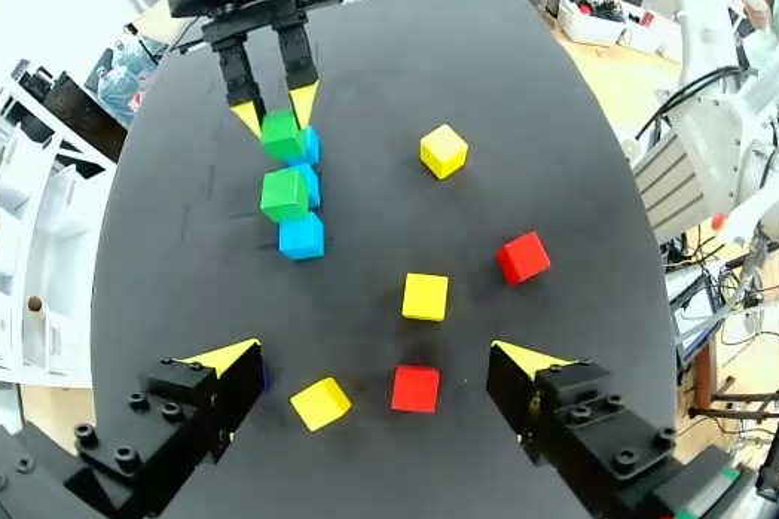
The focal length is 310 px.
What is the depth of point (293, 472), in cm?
20.4
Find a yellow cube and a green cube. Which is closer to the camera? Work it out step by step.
Yellow cube: pixel (443, 150), depth ≈ 25.1 cm
Green cube: pixel (286, 194), depth ≈ 22.6 cm
Depths: 22.6 < 25.1
Closer: green cube
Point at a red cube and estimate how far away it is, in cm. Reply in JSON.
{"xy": [524, 258], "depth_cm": 21.3}
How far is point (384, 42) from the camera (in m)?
0.35
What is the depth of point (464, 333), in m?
0.23
